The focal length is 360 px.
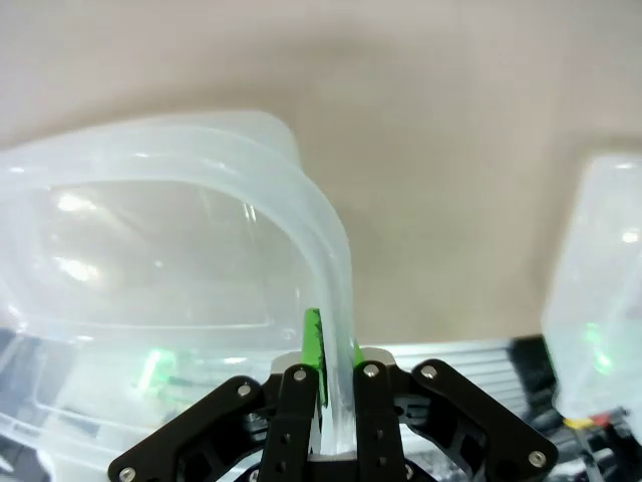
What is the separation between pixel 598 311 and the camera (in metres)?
0.290

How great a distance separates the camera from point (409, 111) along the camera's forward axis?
0.202 meters

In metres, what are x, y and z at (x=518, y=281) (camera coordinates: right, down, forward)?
(0.162, 0.027, 0.270)

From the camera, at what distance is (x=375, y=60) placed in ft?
0.613

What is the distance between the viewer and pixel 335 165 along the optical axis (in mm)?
222

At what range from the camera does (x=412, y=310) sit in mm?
286

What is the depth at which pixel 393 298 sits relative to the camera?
0.278m

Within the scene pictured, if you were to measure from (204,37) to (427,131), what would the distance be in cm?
14.5

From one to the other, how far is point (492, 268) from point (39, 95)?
0.366 m

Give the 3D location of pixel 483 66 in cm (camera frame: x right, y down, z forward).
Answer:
(9.6, -10.9, 18.4)

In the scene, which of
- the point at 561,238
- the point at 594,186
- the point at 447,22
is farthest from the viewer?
the point at 561,238

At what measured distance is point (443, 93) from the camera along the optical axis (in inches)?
7.69

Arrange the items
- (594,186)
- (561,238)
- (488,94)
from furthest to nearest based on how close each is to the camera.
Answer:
(561,238) > (594,186) > (488,94)

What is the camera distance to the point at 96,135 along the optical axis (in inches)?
8.10

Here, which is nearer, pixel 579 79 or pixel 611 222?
pixel 579 79

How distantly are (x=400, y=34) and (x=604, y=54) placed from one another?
15.0 centimetres

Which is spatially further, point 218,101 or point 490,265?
point 490,265

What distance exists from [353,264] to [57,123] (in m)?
0.243

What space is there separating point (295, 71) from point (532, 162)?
16.6 cm

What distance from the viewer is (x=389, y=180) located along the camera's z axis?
0.226 m

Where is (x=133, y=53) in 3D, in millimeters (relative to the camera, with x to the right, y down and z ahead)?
(-115, -120, 181)

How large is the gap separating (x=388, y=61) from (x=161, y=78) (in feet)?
0.447
